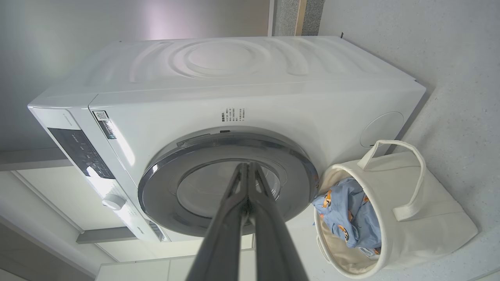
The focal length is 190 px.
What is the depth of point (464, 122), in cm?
37.9
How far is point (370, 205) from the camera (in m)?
0.452
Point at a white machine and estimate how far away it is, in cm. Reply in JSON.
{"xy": [174, 108], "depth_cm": 37.1}
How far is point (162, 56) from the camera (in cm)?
51.7
